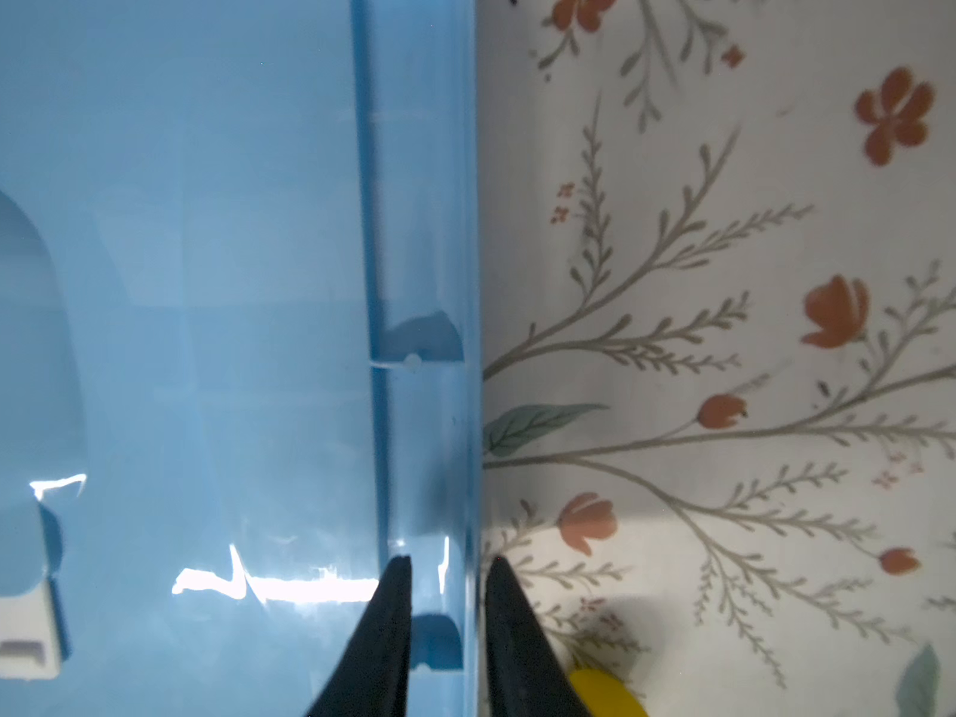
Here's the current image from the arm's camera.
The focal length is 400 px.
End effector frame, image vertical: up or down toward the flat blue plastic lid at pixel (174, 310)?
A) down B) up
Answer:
B)
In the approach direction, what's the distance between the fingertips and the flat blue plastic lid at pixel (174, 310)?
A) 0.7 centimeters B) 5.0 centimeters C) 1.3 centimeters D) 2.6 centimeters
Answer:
D)
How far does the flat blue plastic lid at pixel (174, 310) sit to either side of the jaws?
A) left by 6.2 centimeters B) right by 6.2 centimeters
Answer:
A)
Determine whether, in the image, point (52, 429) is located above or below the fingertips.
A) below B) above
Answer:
B)
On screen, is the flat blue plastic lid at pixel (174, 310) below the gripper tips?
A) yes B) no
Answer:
B)
